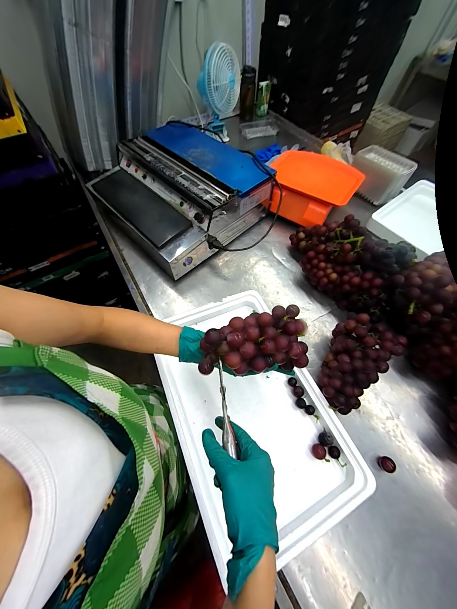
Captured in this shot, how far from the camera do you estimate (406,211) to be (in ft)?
2.774

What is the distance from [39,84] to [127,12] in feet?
2.646

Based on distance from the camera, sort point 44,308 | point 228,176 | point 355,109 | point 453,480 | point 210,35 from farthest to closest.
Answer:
point 355,109 > point 210,35 > point 228,176 > point 453,480 > point 44,308

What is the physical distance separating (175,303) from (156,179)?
16.96 inches

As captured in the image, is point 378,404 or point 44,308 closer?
point 44,308

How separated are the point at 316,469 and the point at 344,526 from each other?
121mm

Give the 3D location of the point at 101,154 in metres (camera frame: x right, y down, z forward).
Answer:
(-0.506, -0.596, 0.838)

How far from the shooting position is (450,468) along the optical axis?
1.515ft

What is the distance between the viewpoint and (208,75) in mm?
892

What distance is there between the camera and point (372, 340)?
1.488ft

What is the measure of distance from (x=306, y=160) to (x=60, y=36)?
0.883m

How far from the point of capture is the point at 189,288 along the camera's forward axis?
2.186 feet

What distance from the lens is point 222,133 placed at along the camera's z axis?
1.154 metres

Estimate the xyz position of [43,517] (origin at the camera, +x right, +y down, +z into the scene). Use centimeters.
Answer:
(-11.4, 13.2, 13.0)

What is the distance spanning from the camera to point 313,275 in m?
0.628

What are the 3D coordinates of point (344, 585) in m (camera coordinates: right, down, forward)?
(0.205, 0.496, 0.373)

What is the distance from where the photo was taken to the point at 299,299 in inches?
25.41

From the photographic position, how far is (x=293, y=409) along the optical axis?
48.2 centimetres

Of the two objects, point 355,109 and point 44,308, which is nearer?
point 44,308

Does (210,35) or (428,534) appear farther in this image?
(210,35)

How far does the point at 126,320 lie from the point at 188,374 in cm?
21.7

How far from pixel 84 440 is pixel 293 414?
42.9cm

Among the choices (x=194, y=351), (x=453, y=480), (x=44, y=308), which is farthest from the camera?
(x=453, y=480)
